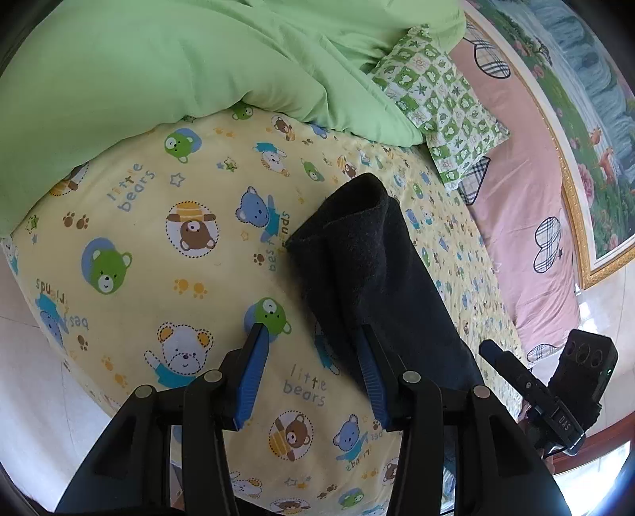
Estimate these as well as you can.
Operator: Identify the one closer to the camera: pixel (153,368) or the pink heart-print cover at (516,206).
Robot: pixel (153,368)
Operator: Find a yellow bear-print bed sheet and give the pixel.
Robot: (158,246)
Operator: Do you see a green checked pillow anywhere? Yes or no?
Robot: yes
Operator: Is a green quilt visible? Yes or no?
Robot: yes
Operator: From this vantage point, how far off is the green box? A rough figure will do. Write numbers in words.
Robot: not in view
